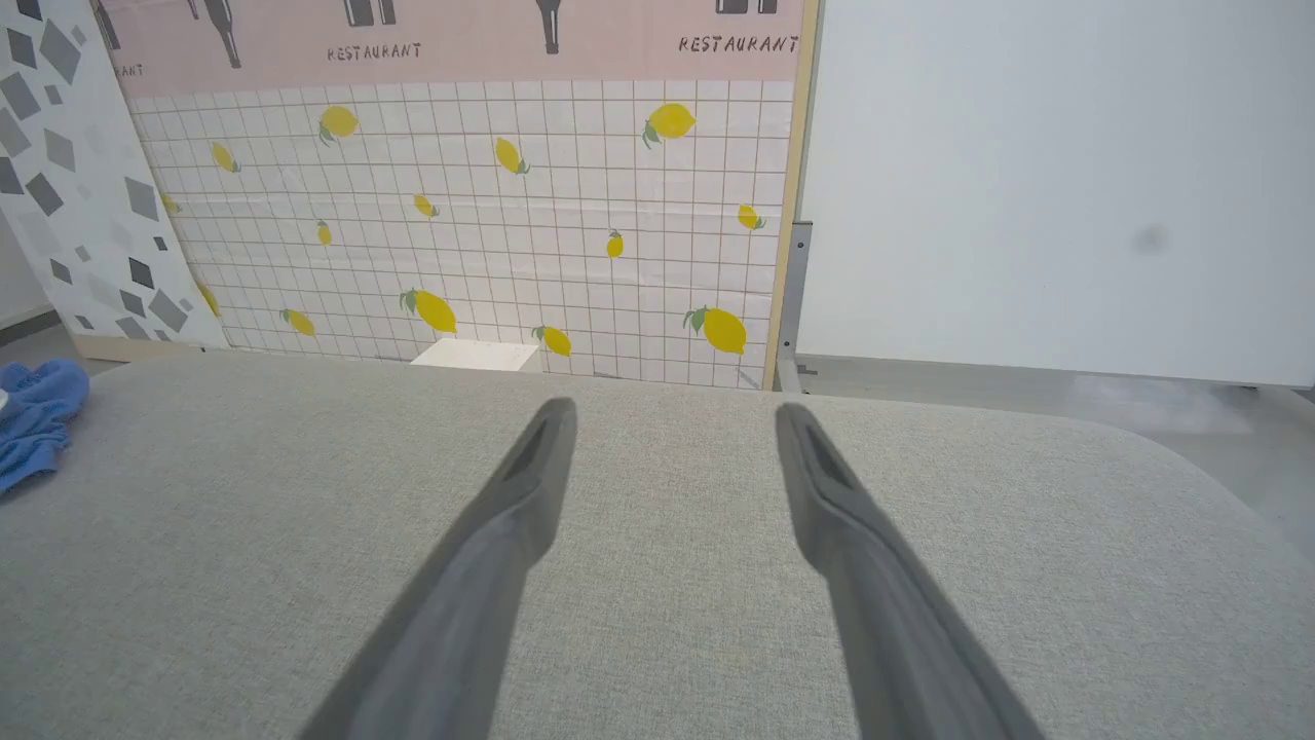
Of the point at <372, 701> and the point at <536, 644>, the point at <536, 644> is lower.
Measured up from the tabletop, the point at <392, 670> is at 6.8 in.
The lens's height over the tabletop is 8.9 in.
